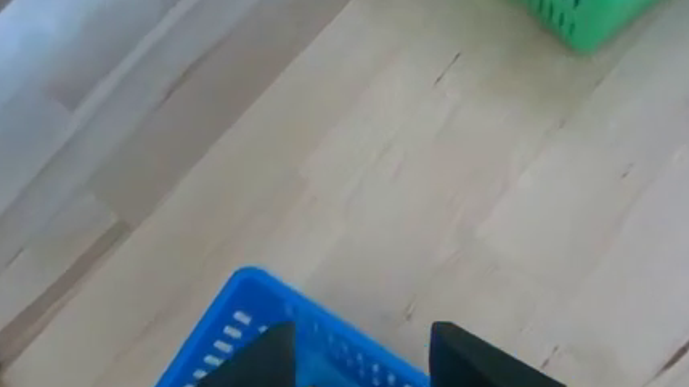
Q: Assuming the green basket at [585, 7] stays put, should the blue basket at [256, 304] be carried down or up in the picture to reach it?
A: Up
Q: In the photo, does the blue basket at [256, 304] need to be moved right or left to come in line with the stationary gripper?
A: Right
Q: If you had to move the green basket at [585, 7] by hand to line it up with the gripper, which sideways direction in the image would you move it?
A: Left
